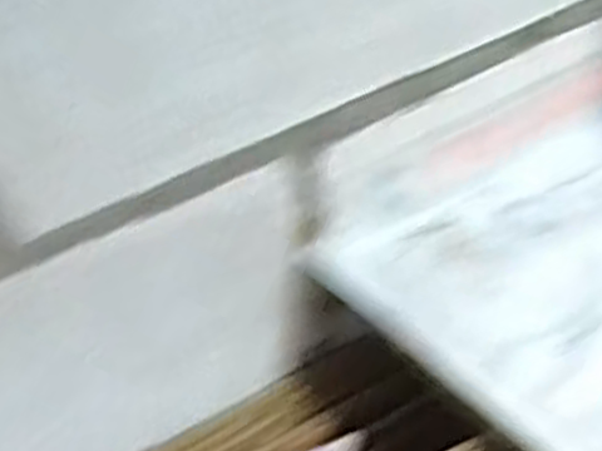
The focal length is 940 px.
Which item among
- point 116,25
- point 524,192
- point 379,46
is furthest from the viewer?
point 524,192

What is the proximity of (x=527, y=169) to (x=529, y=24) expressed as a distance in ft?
0.394

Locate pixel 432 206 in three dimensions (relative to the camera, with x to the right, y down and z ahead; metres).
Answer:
(0.103, -0.015, 0.733)

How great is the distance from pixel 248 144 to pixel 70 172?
0.112 metres

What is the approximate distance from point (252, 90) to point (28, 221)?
0.153m

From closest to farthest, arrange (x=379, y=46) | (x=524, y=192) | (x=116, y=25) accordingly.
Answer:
(x=116, y=25)
(x=379, y=46)
(x=524, y=192)

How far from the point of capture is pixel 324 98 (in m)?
0.637

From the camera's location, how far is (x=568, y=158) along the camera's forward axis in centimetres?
75.7

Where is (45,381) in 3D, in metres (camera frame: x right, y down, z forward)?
(-0.159, 0.100, 0.629)

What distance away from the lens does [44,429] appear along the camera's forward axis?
0.644 meters

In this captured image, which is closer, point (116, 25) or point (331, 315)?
point (116, 25)

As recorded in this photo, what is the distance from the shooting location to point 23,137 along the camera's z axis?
549mm

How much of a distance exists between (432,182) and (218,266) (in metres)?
0.182

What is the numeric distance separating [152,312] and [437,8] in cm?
28.1

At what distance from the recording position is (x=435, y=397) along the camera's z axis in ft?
2.279

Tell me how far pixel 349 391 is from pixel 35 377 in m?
0.237

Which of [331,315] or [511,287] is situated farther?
[331,315]

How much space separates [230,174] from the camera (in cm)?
62.4

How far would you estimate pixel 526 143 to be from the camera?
757 millimetres

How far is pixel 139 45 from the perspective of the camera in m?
0.553

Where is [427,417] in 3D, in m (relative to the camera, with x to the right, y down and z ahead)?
(0.093, 0.143, 0.692)

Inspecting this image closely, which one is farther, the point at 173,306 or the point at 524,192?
the point at 524,192

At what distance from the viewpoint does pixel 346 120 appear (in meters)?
0.655
